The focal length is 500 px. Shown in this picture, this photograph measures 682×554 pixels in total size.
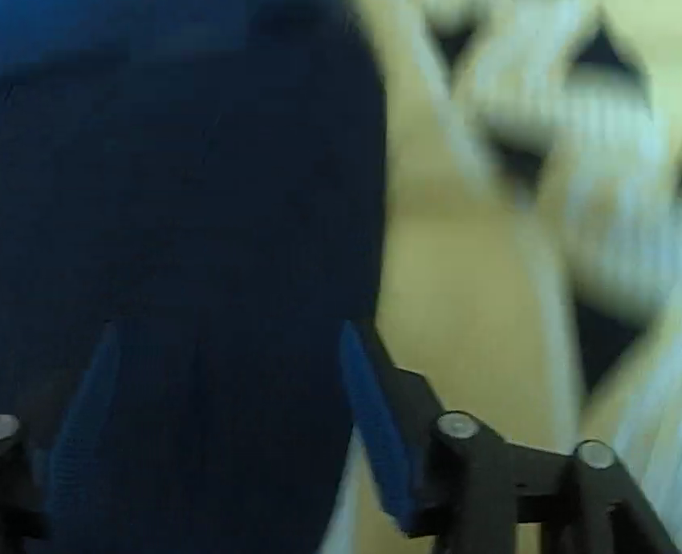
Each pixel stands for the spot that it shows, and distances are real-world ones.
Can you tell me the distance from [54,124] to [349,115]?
166 millimetres

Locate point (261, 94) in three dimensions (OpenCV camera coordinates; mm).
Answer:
(-32, -78, 200)

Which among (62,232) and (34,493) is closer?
(34,493)

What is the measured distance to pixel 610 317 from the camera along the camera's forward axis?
0.14 m

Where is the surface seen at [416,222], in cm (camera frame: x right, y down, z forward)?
(2.6, -1.8, 16.5)

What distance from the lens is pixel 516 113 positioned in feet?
0.55

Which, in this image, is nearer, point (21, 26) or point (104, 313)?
point (104, 313)

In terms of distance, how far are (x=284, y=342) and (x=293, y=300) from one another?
1.5 cm

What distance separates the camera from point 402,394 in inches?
3.58

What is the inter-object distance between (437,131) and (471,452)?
0.13 metres

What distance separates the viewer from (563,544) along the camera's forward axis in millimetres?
64

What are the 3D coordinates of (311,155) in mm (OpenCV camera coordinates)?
(-11, -46, 185)

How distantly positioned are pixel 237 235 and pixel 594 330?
0.13 m

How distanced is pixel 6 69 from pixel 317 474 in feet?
1.08

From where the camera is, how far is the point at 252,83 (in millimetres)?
204

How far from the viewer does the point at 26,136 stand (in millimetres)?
232

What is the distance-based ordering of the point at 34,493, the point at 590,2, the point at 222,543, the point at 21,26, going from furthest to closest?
1. the point at 21,26
2. the point at 590,2
3. the point at 222,543
4. the point at 34,493

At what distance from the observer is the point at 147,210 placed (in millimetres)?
194

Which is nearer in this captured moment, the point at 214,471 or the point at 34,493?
the point at 34,493

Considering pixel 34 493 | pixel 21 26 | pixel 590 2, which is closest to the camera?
pixel 34 493

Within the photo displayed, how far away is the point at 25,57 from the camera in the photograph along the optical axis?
26.4 centimetres

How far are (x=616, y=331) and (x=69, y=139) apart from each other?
25.8 cm

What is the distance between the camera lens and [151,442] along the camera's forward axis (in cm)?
15.4
